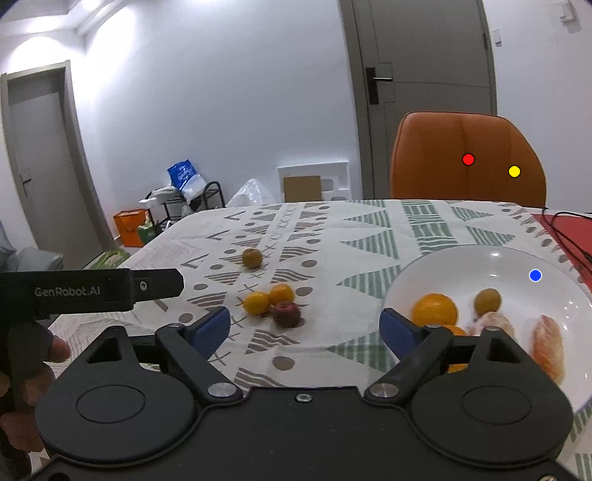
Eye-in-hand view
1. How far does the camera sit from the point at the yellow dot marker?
574 mm
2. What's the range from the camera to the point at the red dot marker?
635 mm
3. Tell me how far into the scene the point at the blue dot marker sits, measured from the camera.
202 mm
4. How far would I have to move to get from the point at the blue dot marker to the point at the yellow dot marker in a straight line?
557 mm
